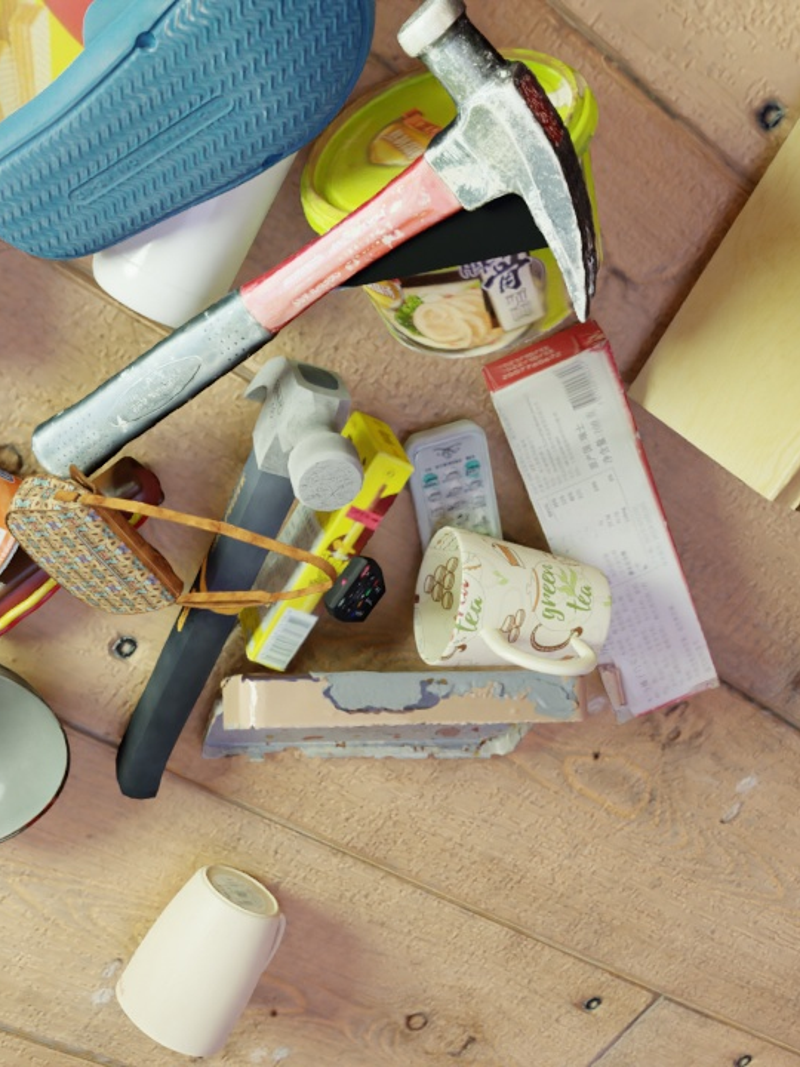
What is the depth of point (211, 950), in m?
0.889
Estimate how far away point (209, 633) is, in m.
0.754
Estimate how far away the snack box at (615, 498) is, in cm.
84.6
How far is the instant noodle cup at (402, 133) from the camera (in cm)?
67.4
